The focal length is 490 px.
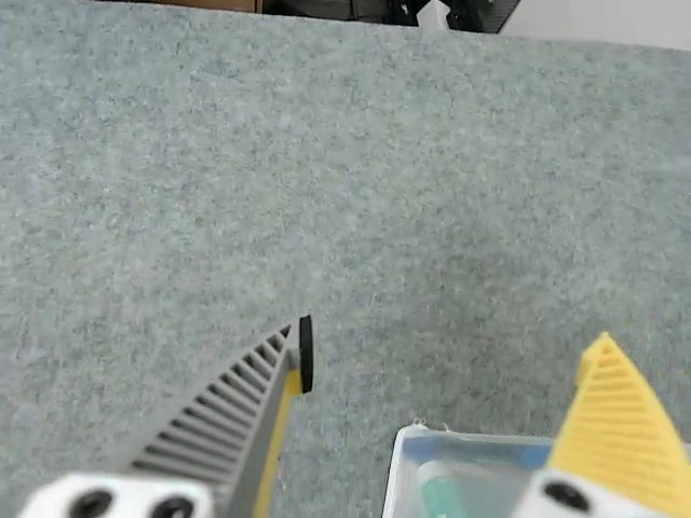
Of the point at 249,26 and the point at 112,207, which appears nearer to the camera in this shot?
the point at 112,207

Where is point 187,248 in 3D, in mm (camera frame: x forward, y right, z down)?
(335, -100, -3)

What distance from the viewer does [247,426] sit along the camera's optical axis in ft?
0.307

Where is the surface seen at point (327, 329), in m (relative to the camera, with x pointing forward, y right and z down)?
(0.332, -0.004, 0.052)

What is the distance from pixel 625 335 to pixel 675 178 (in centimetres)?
16.9

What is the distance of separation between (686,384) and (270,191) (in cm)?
34.2

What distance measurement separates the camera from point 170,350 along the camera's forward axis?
30.9 centimetres

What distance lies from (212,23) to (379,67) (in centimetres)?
14.5

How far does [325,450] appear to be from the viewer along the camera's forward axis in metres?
0.304

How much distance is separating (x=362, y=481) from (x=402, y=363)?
7.8cm

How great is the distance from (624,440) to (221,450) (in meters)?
0.073

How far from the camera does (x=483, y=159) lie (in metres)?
0.410

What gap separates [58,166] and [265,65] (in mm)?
176

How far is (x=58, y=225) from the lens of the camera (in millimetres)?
326

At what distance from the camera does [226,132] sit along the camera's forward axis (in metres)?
0.375

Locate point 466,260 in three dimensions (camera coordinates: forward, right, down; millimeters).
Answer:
(371, 100, 6)

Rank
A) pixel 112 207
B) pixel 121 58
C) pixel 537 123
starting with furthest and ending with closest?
pixel 537 123 → pixel 121 58 → pixel 112 207

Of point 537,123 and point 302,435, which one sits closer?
point 302,435

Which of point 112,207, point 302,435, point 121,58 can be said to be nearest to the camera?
point 302,435

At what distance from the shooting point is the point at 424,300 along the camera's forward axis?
353mm

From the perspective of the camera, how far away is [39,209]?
32.7cm

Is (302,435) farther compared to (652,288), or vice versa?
(652,288)

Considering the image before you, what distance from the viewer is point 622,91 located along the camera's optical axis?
47.1 centimetres
